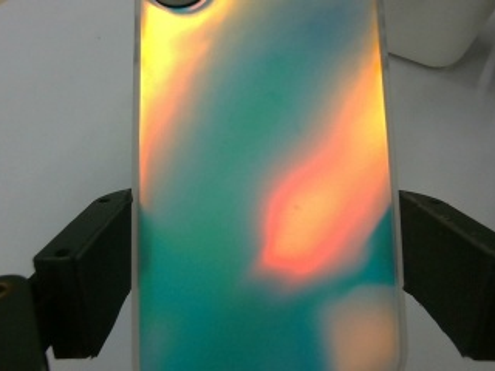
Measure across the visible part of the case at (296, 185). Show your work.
Real size ~ 6.2 cm
Edges: (136, 185), (393, 185)
Apparent size = 393 - 136 = 257 px
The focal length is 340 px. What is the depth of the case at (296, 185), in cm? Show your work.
Distance = focal length * real size / apparent size = 340 * 6.2 / 257 = 8.2 cm
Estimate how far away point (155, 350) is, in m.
0.075
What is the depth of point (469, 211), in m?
0.198
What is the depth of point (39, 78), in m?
0.268
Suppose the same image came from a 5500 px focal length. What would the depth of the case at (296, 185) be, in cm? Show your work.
Distance = focal length * real size / apparent size = 5500 * 6.2 / 257 = 132.7 cm
